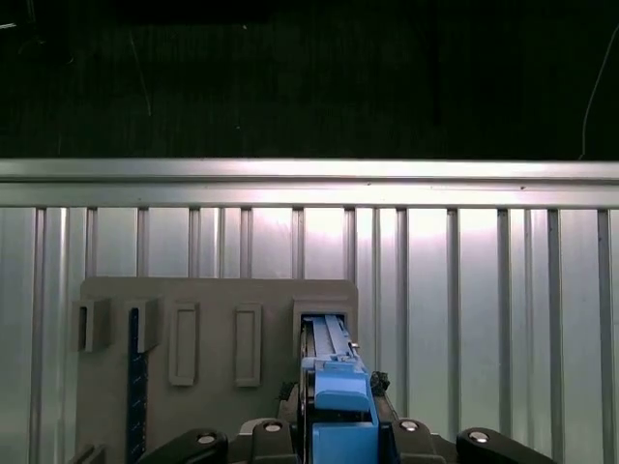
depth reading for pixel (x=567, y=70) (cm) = 113.5
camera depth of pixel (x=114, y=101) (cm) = 111.4
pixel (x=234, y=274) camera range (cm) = 29.0
